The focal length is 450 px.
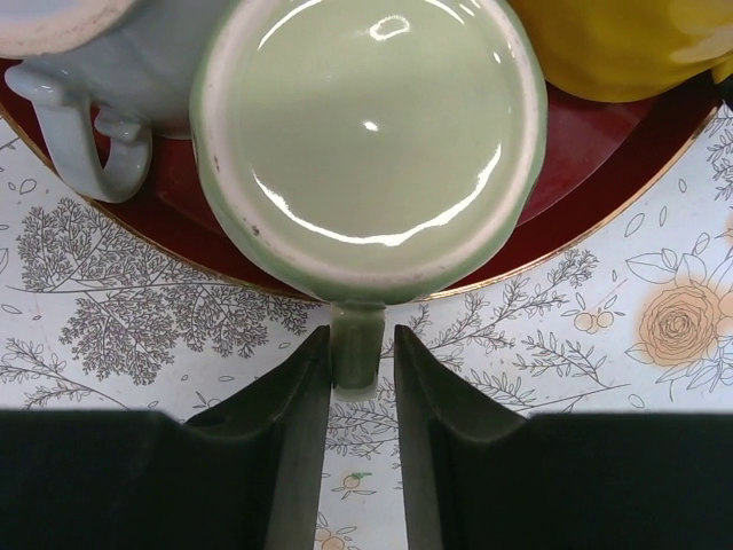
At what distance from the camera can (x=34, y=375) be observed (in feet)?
0.69

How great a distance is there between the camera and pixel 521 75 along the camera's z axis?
0.365ft

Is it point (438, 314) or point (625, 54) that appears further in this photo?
point (438, 314)

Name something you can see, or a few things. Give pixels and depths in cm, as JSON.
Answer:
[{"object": "red tray", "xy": [594, 217], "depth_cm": 17.5}, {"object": "yellow cup", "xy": [619, 40], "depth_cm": 12.9}, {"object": "pale green mug", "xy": [367, 126], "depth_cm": 11.0}]

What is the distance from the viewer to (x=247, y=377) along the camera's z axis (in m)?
0.21

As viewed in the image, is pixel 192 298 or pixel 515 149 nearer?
pixel 515 149

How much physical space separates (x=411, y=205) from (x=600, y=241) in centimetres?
13.4

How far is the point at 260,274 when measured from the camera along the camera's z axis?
6.97 inches

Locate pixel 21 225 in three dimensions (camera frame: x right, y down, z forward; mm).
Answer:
(-149, -24, 192)

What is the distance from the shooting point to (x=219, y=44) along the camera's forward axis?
10.4 cm

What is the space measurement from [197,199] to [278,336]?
0.07 metres

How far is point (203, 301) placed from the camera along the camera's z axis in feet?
0.67

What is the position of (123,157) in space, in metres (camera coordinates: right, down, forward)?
(-0.089, -0.045, 0.163)

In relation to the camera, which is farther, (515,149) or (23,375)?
(23,375)

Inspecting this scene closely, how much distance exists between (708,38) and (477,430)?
0.12 metres

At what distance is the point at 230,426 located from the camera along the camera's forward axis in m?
0.07

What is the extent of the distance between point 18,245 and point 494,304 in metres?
0.21

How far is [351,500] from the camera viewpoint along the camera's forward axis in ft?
0.77
